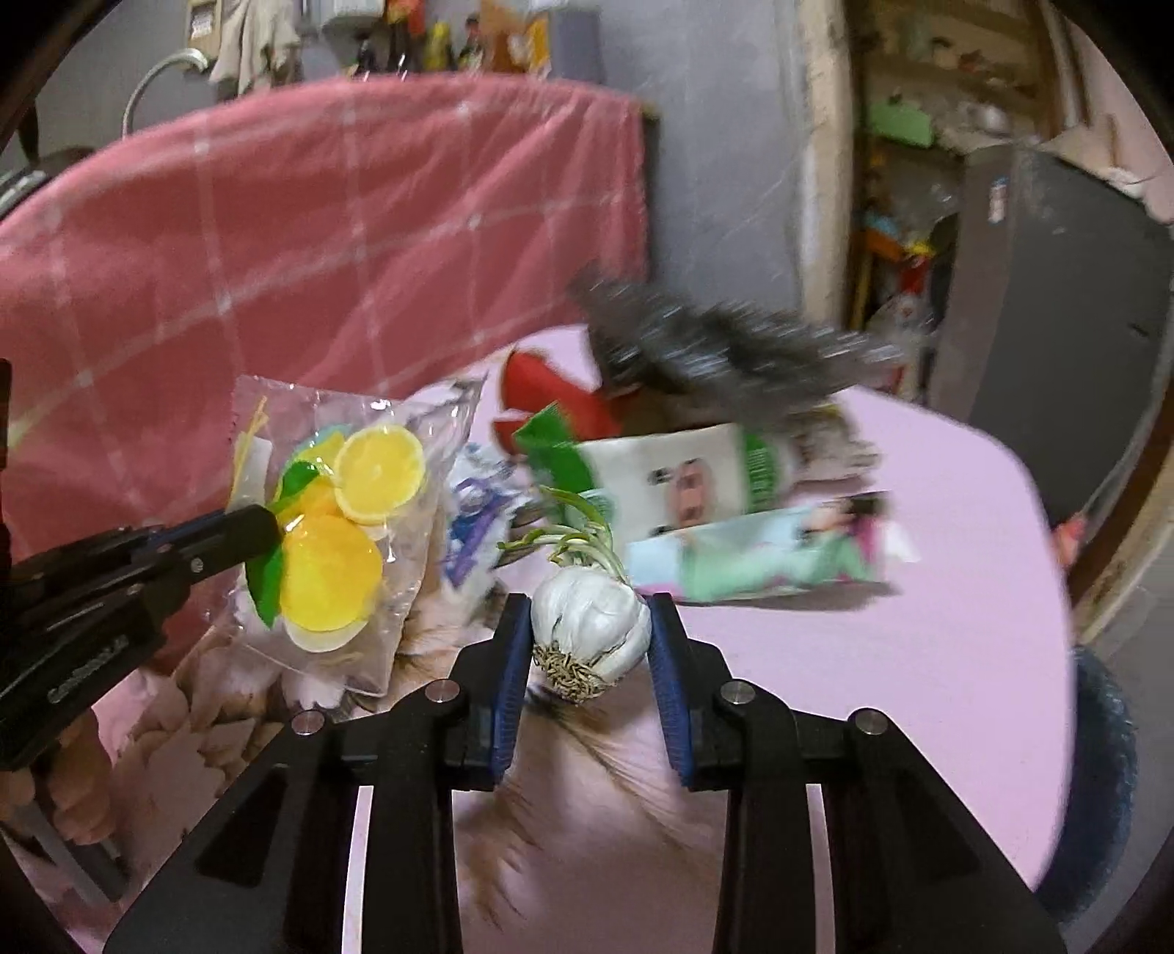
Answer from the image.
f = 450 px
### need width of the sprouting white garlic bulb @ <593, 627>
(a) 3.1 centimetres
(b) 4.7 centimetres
a

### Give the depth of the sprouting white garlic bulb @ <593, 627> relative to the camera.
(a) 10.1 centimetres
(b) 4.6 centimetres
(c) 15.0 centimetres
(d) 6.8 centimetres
a

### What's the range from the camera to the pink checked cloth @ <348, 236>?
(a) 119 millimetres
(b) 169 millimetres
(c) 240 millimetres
c

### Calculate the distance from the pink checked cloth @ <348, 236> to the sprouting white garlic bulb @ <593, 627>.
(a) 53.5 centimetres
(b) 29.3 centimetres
b

